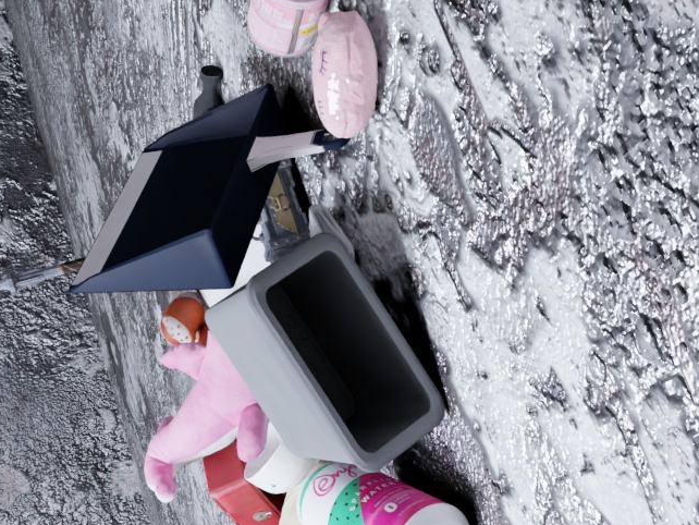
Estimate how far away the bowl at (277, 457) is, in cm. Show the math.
Edges: (269, 425), (316, 465)
True size ≈ 6.7 cm
Apparent size = √((316 − 269)² + (465 − 425)²) = 62 px
Focal length ≈ 1000 px
Distance from the camera = focal length × true size / apparent size = 1000 × 6.7 / 62 = 108.1 cm
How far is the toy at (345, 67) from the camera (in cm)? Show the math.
Edges: (346, 11), (346, 138)
True size ≈ 10.7 cm
Apparent size = 138 − 11 = 127 px
Distance from the camera = focal length × true size / apparent size = 1000 × 10.7 / 127 = 84.3 cm
